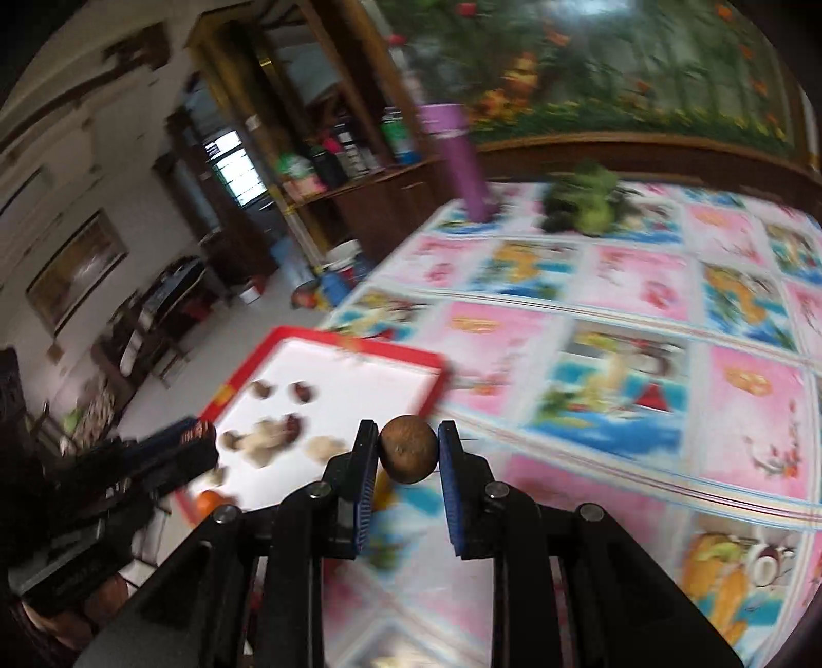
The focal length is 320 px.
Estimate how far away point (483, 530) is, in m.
0.066
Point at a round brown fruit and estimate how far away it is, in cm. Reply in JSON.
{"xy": [408, 448], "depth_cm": 10.4}
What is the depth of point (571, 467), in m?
0.179
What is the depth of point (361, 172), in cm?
157.1
